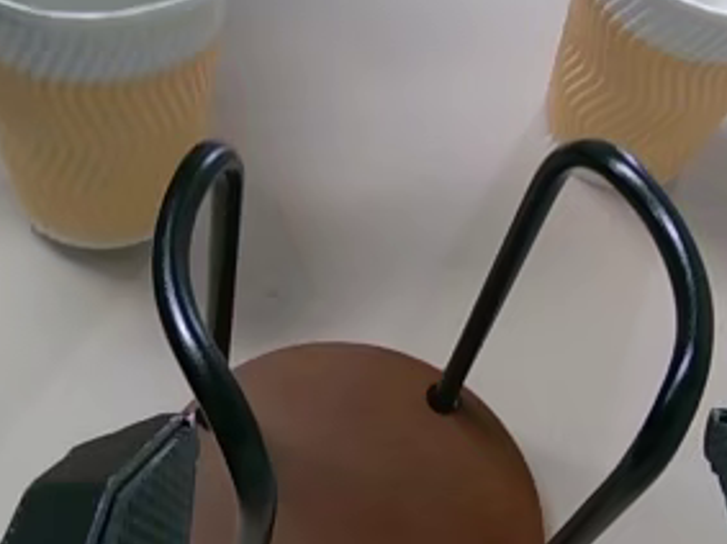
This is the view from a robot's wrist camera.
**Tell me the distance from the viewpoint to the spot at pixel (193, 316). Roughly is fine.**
6 inches

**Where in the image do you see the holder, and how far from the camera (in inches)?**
(386, 496), 11 inches

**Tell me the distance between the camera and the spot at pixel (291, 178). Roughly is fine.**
13 inches

